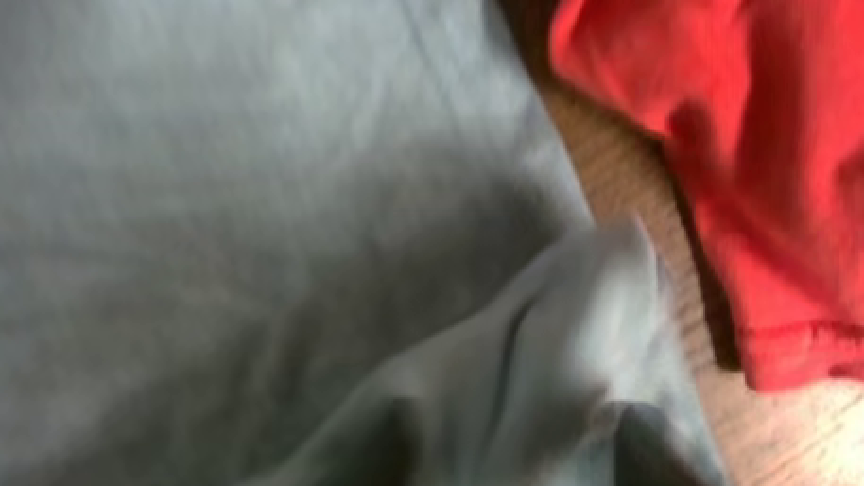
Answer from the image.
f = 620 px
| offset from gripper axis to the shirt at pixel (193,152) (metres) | left by 0.073; up by 0.024 |
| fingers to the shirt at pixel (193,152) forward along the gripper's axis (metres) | 0.061 |
